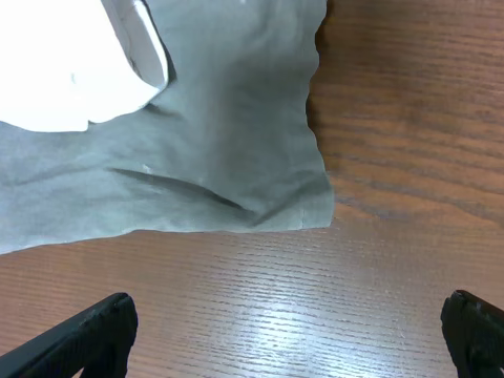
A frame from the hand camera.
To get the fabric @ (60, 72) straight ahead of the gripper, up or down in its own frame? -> up
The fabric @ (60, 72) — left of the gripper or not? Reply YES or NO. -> YES
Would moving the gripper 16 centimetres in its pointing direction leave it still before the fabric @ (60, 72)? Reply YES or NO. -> NO
